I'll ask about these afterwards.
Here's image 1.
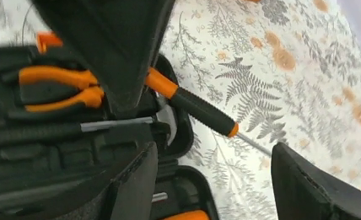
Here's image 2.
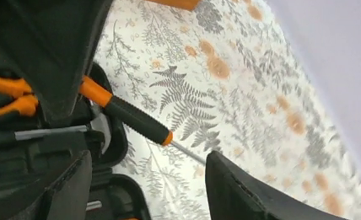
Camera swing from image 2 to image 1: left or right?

left

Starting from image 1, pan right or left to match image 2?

right

